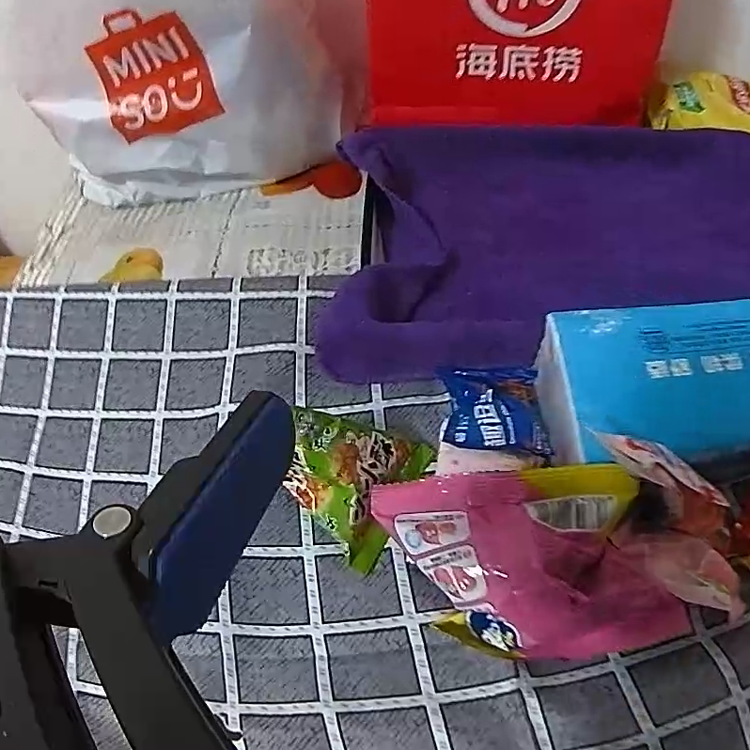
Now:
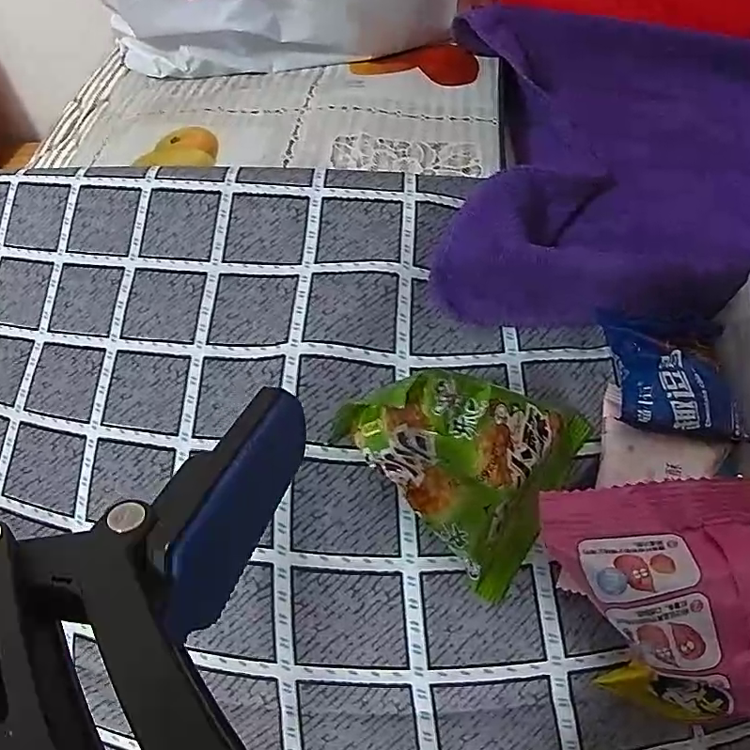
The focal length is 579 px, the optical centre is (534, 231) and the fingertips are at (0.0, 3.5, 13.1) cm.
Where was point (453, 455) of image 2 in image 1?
[317, 464]
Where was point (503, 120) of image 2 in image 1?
[370, 226]
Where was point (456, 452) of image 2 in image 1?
[319, 462]
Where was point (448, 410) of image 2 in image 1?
[309, 432]
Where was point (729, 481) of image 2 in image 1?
[502, 475]
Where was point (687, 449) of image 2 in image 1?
[500, 461]
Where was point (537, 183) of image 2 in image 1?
[384, 276]
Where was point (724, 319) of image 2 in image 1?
[538, 364]
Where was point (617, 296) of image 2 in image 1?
[460, 353]
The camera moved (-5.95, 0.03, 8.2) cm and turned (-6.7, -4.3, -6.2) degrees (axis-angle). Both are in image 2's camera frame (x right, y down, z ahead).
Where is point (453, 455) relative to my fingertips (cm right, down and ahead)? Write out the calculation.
In image 1: (317, 464)
Lens distortion: too large to triangulate
Depth ≈ 14.6 cm
Right of the camera ≈ -2.2 cm
Down from the camera ≈ 6.0 cm
From the fingertips = (right, down, depth) − fingertips = (-2.2, 6.0, 14.6) − (0.0, 3.5, 13.1) = (-2.2, 2.5, 1.5) cm
Would the fingertips close on that exact spot? no
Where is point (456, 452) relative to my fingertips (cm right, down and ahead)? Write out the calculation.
In image 1: (319, 462)
Lens distortion: too large to triangulate
Depth ≈ 14.6 cm
Right of the camera ≈ -2.1 cm
Down from the camera ≈ 5.9 cm
From the fingertips = (right, down, depth) − fingertips = (-2.1, 5.9, 14.6) − (0.0, 3.5, 13.1) = (-2.1, 2.4, 1.5) cm
Would the fingertips close on that exact spot? no
